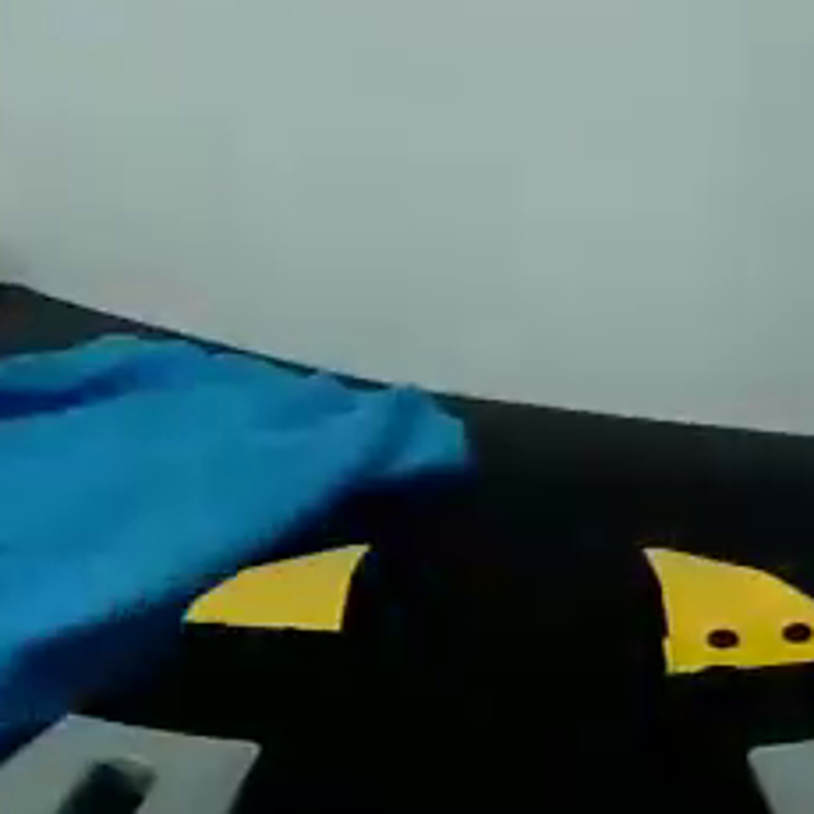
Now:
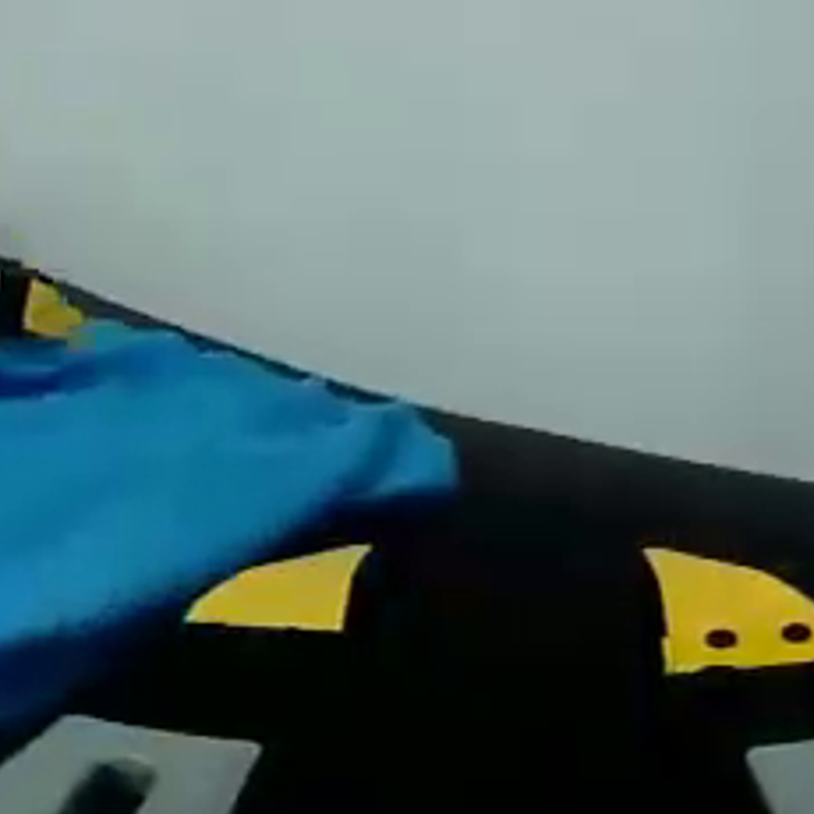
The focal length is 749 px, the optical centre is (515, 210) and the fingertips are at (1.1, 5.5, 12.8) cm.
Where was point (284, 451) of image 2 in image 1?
[295, 442]
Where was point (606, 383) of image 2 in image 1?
[606, 355]
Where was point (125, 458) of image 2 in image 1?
[139, 464]
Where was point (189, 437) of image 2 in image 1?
[201, 439]
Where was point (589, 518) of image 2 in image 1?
[593, 494]
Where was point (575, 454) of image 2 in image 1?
[581, 427]
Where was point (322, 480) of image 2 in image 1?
[332, 468]
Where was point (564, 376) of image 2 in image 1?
[564, 352]
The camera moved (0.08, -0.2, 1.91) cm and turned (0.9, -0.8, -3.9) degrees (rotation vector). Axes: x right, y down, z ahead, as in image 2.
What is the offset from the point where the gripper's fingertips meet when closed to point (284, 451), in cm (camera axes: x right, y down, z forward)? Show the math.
Match in image 1: (295, 442)
Lens distortion: too large to triangulate
Depth ≈ 25.8 cm
Right of the camera ≈ -8.5 cm
Down from the camera ≈ 8.9 cm
From the fingertips = (right, down, depth) - fingertips = (-8.5, 8.9, 25.8) - (1.1, 5.5, 12.8) = (-9.6, 3.4, 13.0) cm
Between the fingers? no
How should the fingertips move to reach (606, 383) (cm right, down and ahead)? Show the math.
Match in image 1: (606, 355)
Lens distortion: too large to triangulate
Depth ≈ 38.2 cm
Right of the camera ≈ 4.8 cm
Down from the camera ≈ 9.1 cm
From the fingertips = (right, down, depth) - fingertips = (4.8, 9.1, 38.2) - (1.1, 5.5, 12.8) = (3.7, 3.6, 25.4) cm
Between the fingers? no
